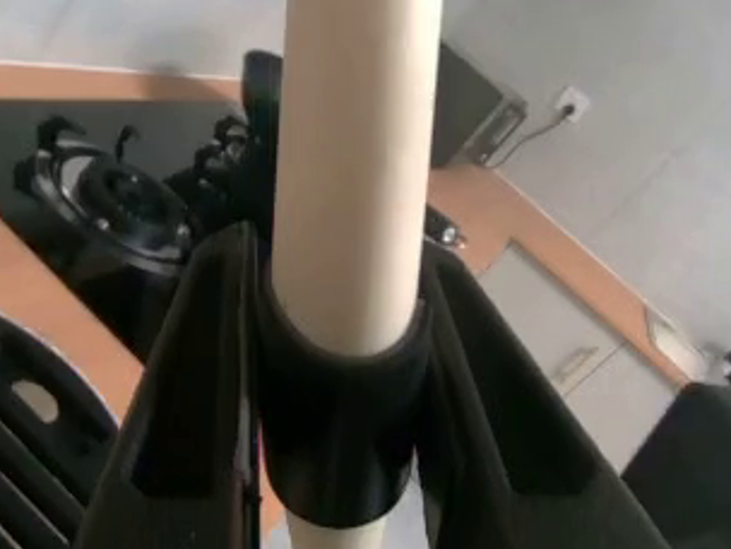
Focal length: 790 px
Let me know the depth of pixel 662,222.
Close to 1920 millimetres.

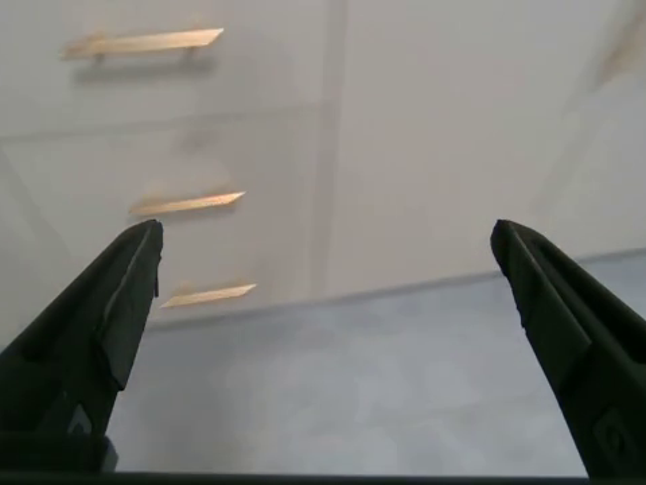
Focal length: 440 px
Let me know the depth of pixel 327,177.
Close to 683 millimetres.

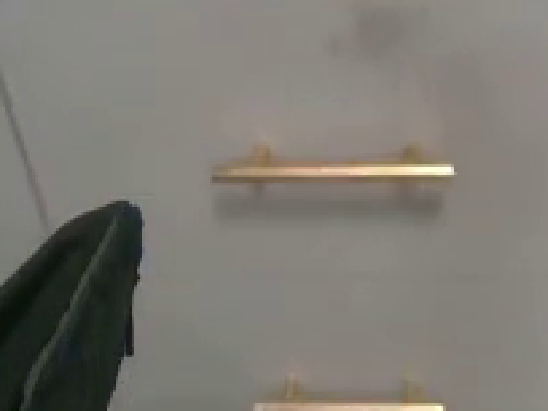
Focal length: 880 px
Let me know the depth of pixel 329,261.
Close to 636 millimetres.

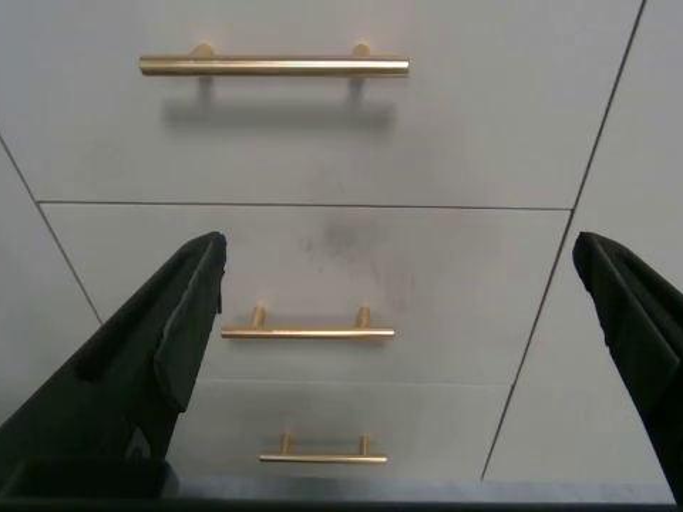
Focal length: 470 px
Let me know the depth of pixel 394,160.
Close to 310 millimetres.

